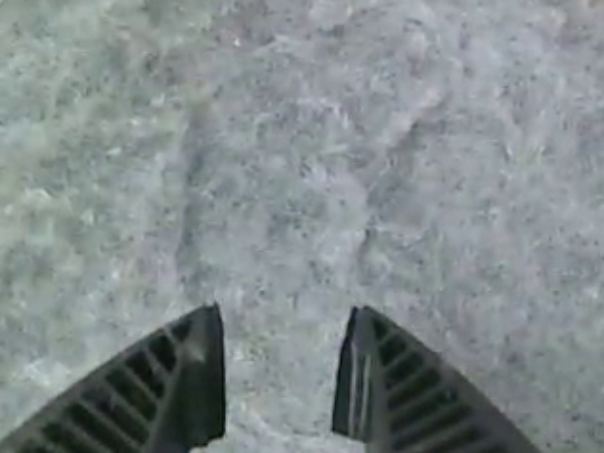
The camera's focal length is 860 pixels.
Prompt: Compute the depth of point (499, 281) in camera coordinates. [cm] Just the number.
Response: 20.6

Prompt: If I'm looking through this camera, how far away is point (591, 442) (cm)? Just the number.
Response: 19.5

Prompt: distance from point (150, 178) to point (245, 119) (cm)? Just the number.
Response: 2.9

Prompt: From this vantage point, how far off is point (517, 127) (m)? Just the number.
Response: 0.218

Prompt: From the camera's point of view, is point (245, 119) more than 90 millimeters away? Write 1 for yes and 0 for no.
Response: 1

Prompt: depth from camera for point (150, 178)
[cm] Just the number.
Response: 21.6

